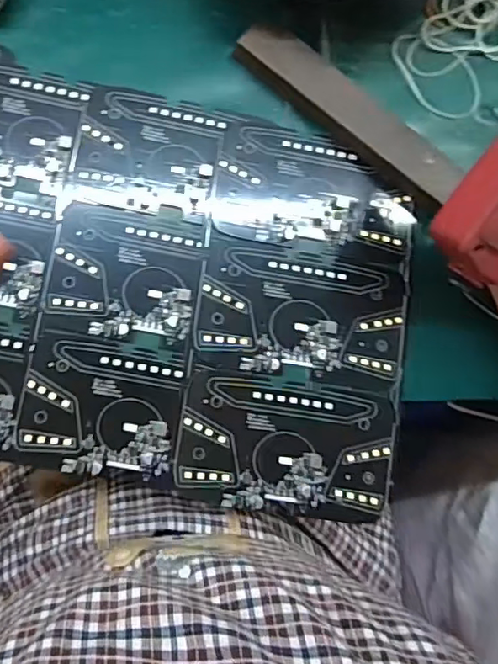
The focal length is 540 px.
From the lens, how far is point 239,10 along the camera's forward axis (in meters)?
0.342

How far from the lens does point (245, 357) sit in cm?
33.7

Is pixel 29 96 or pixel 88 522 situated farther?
pixel 88 522

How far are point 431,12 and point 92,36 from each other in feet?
0.762

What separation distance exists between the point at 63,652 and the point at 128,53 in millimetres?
324

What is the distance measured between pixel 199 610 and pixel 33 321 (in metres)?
0.172

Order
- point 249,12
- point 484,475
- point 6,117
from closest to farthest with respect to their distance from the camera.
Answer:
point 6,117, point 249,12, point 484,475

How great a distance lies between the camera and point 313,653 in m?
0.237

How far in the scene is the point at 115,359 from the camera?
315 mm

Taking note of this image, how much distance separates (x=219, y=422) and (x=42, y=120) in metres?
0.215

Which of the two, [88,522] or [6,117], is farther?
[88,522]

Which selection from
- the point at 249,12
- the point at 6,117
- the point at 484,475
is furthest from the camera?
the point at 484,475

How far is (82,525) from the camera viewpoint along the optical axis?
13.85 inches

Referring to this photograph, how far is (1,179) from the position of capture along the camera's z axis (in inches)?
11.79

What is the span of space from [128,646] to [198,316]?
17.1cm

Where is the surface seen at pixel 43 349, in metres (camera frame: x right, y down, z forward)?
(-0.122, 0.009, 0.304)

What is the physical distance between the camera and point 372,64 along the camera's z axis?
0.370 metres

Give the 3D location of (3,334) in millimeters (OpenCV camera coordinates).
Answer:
(-145, 1, 298)

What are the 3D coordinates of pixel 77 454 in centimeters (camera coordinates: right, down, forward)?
(-10.1, 6.9, 30.8)

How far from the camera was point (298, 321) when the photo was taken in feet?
1.142

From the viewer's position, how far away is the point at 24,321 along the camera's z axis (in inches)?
11.89

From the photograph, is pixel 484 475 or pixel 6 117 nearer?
pixel 6 117

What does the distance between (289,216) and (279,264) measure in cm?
3.2
